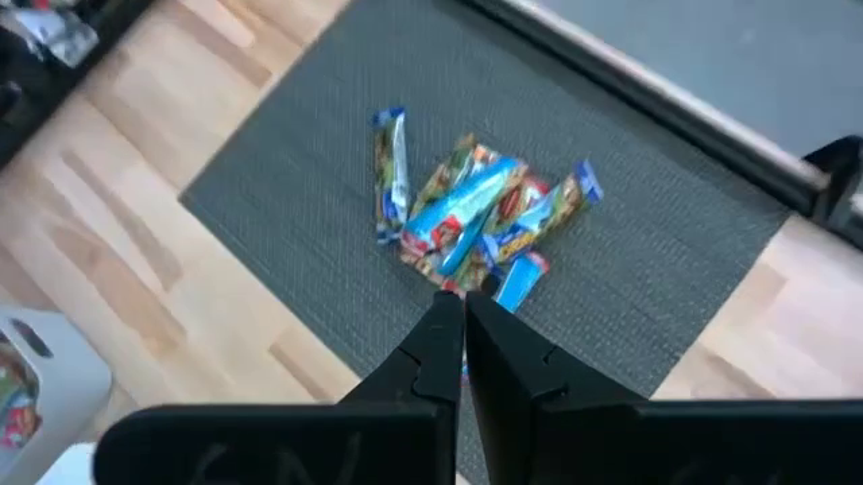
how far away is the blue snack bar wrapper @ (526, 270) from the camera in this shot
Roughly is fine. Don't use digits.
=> Thirty-seven centimetres
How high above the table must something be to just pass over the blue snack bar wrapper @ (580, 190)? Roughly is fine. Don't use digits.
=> Five centimetres
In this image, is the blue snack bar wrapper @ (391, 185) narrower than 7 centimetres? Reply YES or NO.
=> YES
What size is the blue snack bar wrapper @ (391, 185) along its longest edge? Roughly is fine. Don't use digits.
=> Thirteen centimetres
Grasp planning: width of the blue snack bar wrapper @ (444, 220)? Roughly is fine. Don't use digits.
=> Three centimetres
